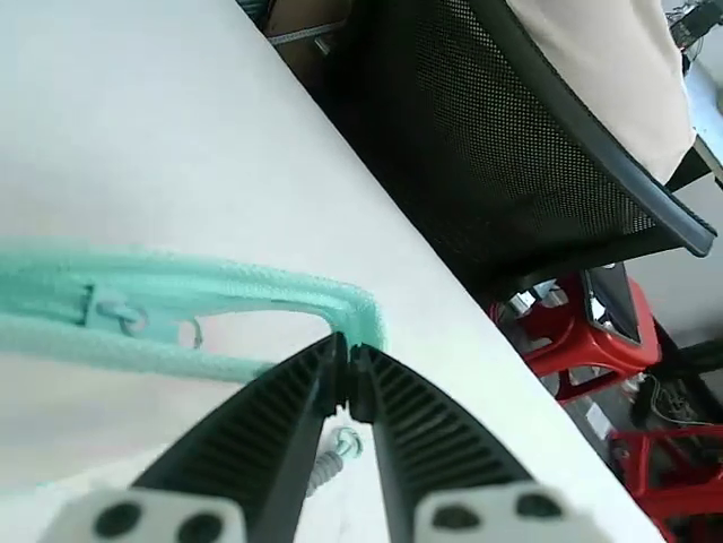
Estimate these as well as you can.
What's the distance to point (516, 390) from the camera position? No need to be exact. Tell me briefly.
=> It's roughly 463mm from the lens.
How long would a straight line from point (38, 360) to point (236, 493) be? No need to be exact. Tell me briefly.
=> roughly 233mm
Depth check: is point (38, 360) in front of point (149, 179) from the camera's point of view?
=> Yes
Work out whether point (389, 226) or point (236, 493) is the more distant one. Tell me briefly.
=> Point (389, 226) is deeper.
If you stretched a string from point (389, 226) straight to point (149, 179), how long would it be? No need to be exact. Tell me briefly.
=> Approximately 201mm.
